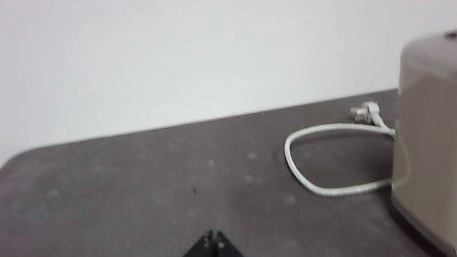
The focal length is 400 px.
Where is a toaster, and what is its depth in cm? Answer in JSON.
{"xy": [442, 138], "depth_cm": 31.3}
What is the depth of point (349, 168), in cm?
53.5
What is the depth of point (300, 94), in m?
0.792
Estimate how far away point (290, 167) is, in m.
0.541
